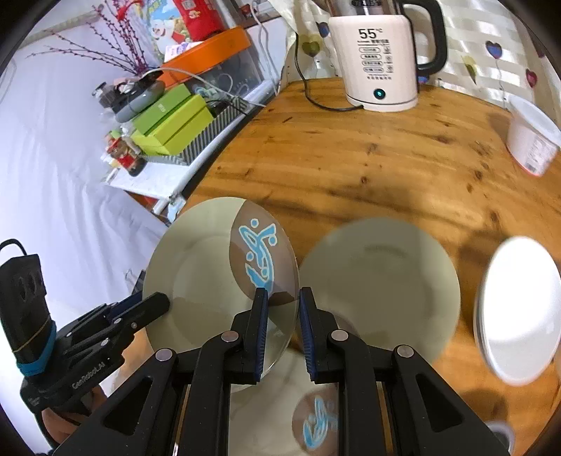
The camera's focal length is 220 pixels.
How far back from the lens is the point at (398,149)?
A) 24 cm
B) 38 cm
C) 58 cm

A)

The point at (386,229) — depth?
A) 18 cm
B) 36 cm
C) 10 cm
D) 69 cm

A)

Note to self: check how much farther the point at (240,71) is from the camera than the point at (394,136).
A) 22 cm
B) 11 cm

A)

How much distance lies between the point at (386,229) and the point at (394,136), point to point?
A) 37 cm
B) 17 cm

B)

Depth ordering question: the point at (280,338) in front of the point at (110,182) relative to the camera?
A) No
B) Yes

B)

